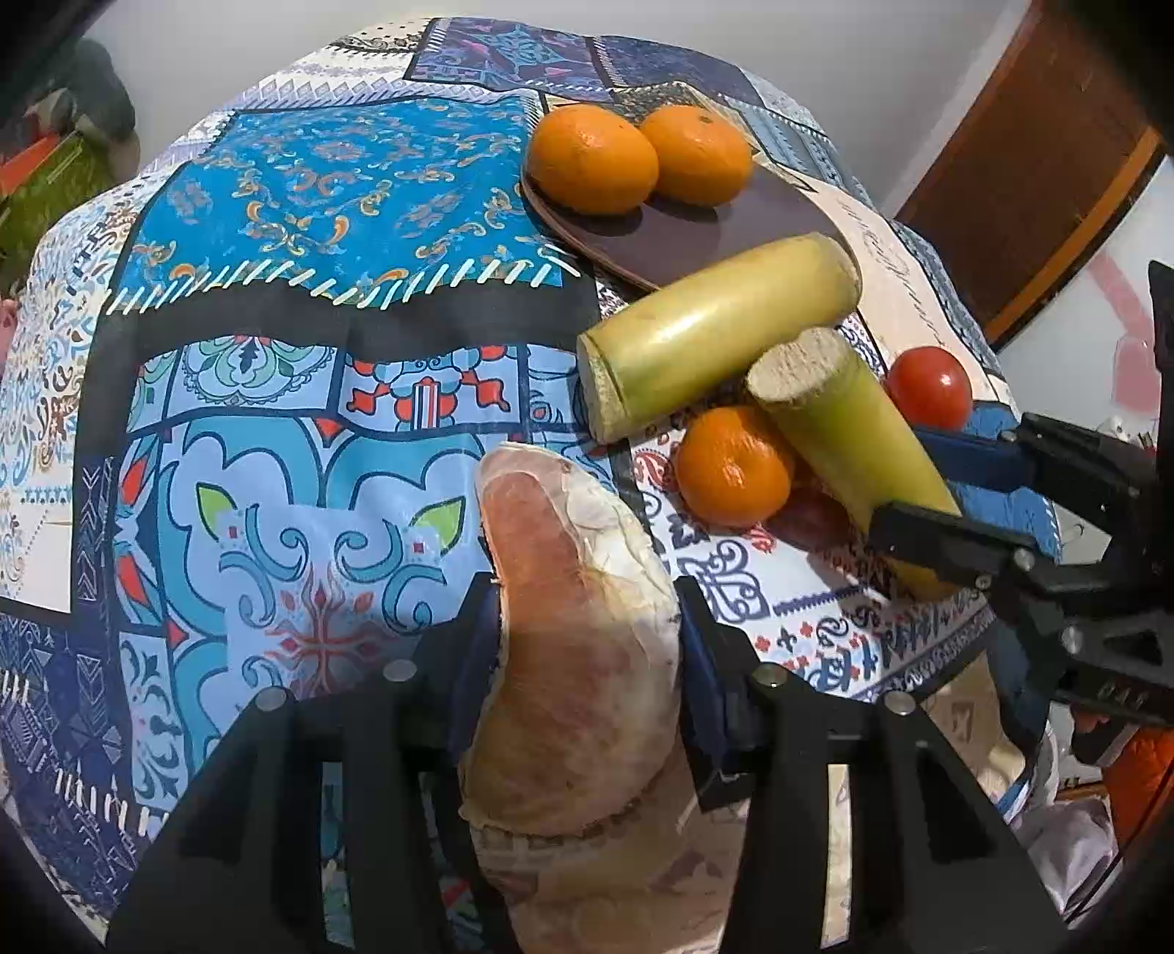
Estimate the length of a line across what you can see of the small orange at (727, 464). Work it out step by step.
Physical span ≈ 3.7 cm
Edges: (692, 419), (770, 518)
Apparent span = √((770 - 692)² + (518 - 419)²) = 126 px
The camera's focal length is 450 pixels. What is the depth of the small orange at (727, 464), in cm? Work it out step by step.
Distance from the camera = focal length · physical span / apparent span = 450 · 3.7 / 126 = 13.2 cm
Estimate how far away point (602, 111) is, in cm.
15.8
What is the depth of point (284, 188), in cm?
14.5
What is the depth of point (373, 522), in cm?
10.7
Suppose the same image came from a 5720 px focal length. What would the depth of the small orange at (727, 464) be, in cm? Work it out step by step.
Distance from the camera = focal length · physical span / apparent span = 5720 · 3.7 / 126 = 168.0 cm
